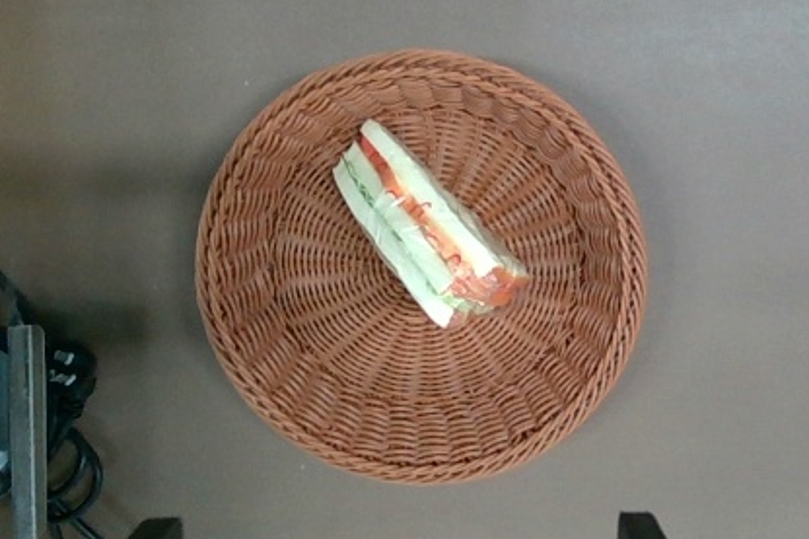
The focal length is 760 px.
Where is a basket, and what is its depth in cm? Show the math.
Location: (288, 329)
Endpoints: (197, 267), (646, 267)
Apparent size = 646 - 197 = 449 px
Actual size: about 29.0 cm
Distance from the camera = focal length * actual size / apparent size = 760 * 29.0 / 449 = 49.1 cm
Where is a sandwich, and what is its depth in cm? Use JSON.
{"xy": [426, 222], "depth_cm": 43.3}
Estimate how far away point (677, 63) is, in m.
0.520
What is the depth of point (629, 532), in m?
0.137
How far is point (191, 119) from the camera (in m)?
0.517
